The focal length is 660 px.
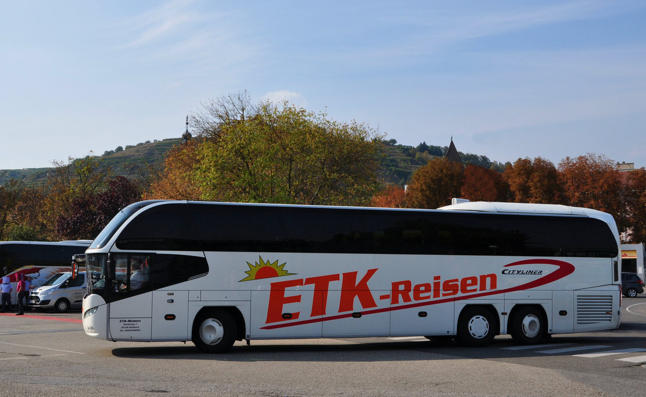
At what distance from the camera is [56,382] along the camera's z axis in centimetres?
977

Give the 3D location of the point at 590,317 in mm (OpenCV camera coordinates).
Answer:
(6840, 3031, 17013)

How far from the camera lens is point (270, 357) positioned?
13.6m

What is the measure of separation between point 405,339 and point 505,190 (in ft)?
200

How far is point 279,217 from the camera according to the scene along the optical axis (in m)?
14.8

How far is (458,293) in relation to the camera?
1590cm

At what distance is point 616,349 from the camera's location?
1535cm

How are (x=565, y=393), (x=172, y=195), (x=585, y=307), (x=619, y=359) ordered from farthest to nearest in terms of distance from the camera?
(x=172, y=195) → (x=585, y=307) → (x=619, y=359) → (x=565, y=393)

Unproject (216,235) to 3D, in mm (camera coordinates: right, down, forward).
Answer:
(-2300, 794, 14344)

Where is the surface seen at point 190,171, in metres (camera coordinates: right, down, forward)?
(-9.48, -1.96, 47.40)

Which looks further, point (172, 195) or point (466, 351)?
point (172, 195)

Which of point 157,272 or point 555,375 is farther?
point 157,272

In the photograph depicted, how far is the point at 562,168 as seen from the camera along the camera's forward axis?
67.9 metres

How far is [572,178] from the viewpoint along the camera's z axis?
218 ft

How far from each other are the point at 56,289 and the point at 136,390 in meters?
23.6

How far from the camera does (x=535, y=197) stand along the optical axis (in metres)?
66.4

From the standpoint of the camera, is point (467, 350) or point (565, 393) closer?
point (565, 393)

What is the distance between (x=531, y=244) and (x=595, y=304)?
2.34 meters

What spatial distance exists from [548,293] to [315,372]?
7871mm

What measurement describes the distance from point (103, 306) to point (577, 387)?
9.19 meters

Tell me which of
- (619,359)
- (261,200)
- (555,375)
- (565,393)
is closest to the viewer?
(565,393)

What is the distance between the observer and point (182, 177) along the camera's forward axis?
48642 mm

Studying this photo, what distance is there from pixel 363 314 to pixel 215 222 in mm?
3964
